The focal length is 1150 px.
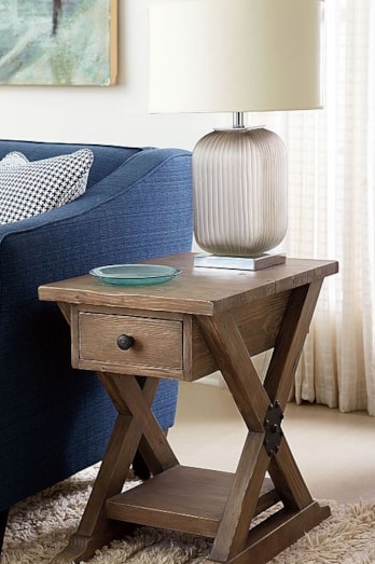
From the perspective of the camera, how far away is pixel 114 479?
2513 mm

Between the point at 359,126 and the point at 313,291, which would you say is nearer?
the point at 313,291

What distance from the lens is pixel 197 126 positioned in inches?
157

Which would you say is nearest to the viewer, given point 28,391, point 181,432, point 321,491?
point 28,391

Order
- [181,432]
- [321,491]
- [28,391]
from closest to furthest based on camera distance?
[28,391]
[321,491]
[181,432]

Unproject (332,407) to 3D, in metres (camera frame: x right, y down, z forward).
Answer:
(0.47, 0.41, 3.76)

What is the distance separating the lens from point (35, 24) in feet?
14.2

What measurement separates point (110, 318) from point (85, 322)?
2.4 inches

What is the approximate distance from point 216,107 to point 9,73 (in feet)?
7.03

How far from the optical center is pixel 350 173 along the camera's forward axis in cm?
365

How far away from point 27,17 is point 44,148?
1410 mm

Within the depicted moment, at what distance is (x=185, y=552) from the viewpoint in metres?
2.48

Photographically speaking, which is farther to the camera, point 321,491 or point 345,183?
point 345,183

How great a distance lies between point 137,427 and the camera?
256 centimetres

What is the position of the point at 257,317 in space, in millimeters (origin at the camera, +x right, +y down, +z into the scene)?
(148, 76, 2454)

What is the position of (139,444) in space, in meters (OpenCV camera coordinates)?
(-0.11, 0.38, 2.68)

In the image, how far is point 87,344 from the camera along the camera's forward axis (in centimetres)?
231

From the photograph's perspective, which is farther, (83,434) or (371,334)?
(371,334)

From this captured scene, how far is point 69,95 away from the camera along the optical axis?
429 centimetres

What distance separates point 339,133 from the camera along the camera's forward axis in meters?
3.67

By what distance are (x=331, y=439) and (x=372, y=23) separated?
1.27m

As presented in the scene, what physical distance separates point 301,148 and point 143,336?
1620 mm

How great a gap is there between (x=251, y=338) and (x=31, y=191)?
66 centimetres
